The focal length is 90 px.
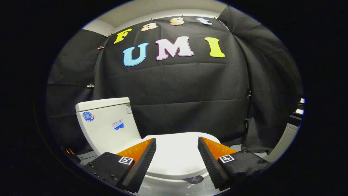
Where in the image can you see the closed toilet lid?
[176,157]

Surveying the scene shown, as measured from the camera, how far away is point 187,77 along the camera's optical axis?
29.11 inches

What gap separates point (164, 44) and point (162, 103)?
0.695m

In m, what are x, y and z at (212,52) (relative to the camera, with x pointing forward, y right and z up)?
(0.692, 0.354, 0.539)

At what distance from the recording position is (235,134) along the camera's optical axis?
2.466 feet

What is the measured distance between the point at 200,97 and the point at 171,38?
75.6 cm

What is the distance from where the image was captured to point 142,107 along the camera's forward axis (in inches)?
31.22

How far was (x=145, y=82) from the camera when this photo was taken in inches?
30.32

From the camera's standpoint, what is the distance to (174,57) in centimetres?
73.1

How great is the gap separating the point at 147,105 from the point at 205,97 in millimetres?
532

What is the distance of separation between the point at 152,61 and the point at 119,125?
2.247 feet

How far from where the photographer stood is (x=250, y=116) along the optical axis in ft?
2.259

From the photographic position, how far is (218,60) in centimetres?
69.7

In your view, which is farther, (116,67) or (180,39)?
(116,67)

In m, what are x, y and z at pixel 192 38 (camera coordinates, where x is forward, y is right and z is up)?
(0.692, 0.170, 0.751)

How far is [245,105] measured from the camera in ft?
2.340

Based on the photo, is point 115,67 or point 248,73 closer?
point 248,73
